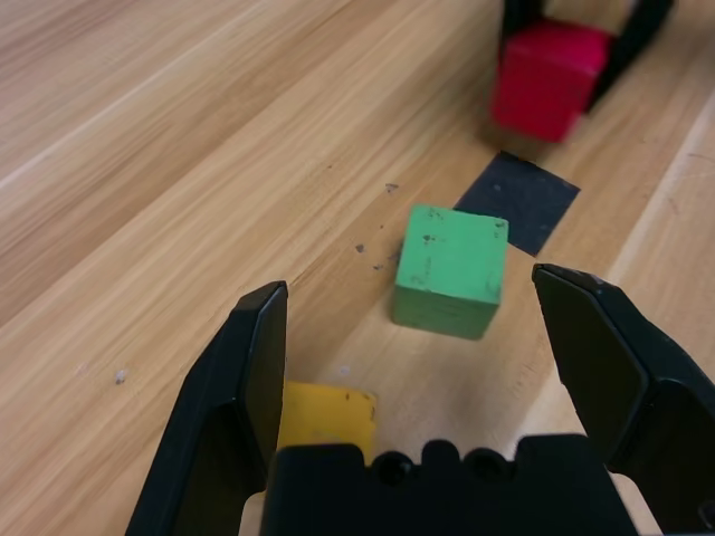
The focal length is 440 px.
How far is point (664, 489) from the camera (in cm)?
7.5
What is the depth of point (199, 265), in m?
0.221
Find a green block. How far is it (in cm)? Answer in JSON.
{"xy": [450, 273], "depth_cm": 16.8}
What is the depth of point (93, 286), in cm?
21.8
